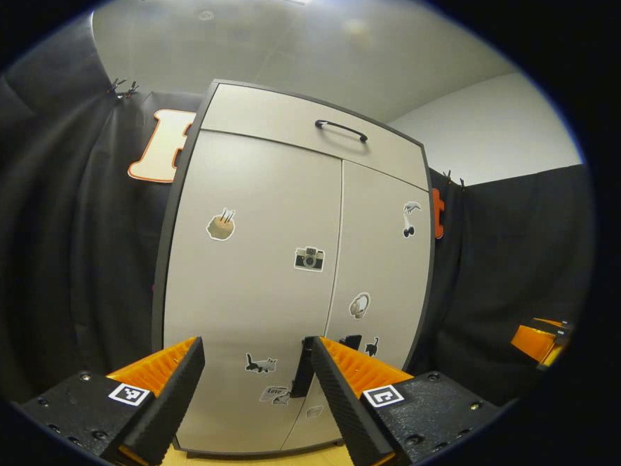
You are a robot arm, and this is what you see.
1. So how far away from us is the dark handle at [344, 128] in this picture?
44.8 cm
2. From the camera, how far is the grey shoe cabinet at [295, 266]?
35.8 cm
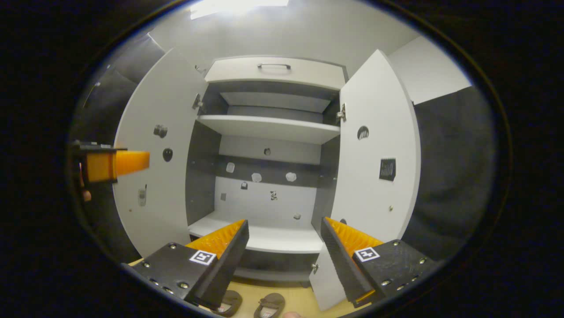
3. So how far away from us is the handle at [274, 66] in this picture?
40.8 cm
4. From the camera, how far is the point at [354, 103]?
31.7 cm
